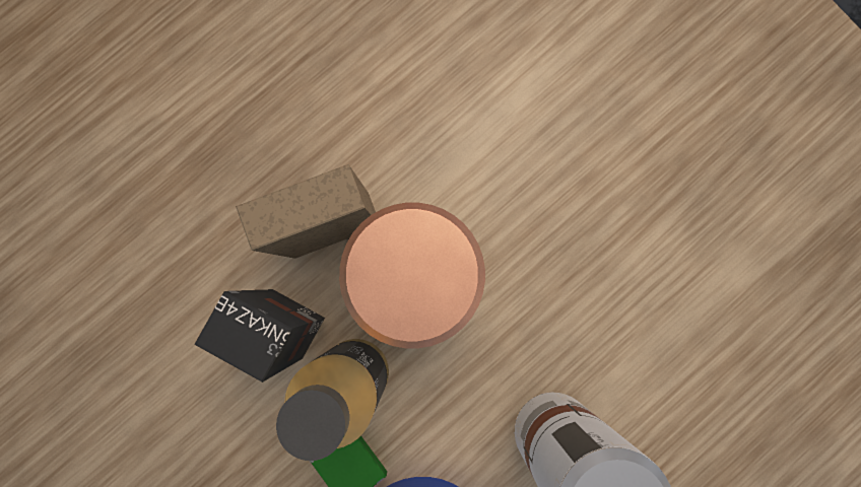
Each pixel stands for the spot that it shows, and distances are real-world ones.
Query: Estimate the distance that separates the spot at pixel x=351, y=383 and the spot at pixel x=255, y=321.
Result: 0.064 meters.
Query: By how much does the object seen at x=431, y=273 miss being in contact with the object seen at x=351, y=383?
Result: 0.018 meters.
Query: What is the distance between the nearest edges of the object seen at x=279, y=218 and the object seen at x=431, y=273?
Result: 0.007 meters.
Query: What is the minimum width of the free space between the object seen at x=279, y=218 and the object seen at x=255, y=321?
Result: 0.026 meters.
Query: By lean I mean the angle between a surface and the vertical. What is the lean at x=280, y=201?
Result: 90 deg.
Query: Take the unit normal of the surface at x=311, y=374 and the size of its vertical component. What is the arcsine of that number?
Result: 19 deg.
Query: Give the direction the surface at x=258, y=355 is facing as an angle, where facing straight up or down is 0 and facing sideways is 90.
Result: 0 deg.
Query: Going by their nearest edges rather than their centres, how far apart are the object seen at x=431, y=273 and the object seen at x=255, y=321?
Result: 0.033 meters.
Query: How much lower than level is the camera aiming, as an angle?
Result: 86 deg.
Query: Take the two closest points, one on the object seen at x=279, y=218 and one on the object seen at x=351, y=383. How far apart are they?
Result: 0.066 meters.
